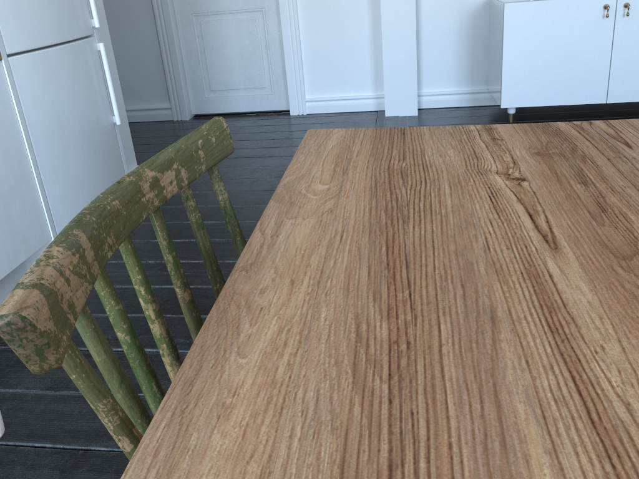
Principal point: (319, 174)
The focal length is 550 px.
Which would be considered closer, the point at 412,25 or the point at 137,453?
the point at 137,453

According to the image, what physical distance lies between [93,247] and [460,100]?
3656 mm

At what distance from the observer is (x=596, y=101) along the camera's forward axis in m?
3.25

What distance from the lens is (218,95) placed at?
420 cm

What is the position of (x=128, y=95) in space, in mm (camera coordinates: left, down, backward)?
(1473, -608, -4233)

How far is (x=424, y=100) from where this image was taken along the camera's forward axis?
392 cm

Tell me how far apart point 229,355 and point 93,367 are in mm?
1315

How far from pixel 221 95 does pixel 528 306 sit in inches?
153

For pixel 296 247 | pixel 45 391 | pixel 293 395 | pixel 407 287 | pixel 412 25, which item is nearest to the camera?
pixel 293 395

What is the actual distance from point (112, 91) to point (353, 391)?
2293 millimetres

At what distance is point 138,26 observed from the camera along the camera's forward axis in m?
4.03

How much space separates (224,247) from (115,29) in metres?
2.59

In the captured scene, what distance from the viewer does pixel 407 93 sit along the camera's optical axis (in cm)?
374

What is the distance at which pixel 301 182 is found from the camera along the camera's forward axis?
79 cm

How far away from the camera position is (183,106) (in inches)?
164

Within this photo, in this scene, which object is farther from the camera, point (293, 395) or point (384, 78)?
point (384, 78)

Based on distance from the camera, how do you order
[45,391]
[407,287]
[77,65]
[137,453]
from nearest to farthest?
[137,453] < [407,287] < [45,391] < [77,65]

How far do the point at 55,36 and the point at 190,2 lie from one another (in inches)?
80.2

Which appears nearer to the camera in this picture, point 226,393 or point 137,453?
point 137,453

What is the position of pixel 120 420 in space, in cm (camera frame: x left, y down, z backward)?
(15, 19, -42)

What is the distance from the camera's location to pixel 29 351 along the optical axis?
13.3 inches

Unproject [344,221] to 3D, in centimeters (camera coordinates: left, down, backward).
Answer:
(-3, 6, -66)

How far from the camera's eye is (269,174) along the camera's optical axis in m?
2.93
